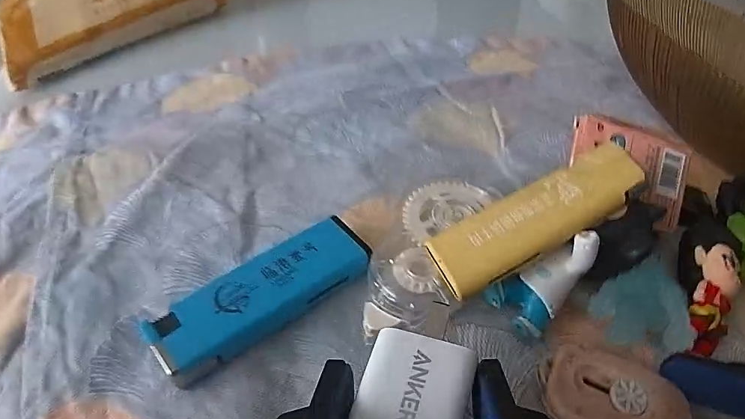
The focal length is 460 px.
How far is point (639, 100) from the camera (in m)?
0.29
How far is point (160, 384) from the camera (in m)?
0.13
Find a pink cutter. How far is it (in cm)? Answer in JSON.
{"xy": [621, 403], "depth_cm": 12.9}
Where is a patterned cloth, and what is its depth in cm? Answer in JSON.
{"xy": [40, 220], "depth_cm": 16.1}
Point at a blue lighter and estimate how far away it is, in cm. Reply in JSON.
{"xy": [257, 298], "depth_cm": 13.9}
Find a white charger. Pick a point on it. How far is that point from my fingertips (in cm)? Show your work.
Where the fingertips would meet: pixel (408, 375), depth ≈ 13.1 cm
White charger: pixel (411, 399), depth ≈ 10.6 cm
Forward = object depth - fingertip depth = 10.6 - 13.1 = -2.5 cm
Right of the fingertips ≈ 0.1 cm
Down from the fingertips ≈ 0.0 cm
Distance = √(forward² + right² + down²) = √((-2.5)² + 0.1² + 0.0²) = 2.5 cm
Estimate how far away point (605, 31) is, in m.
0.39
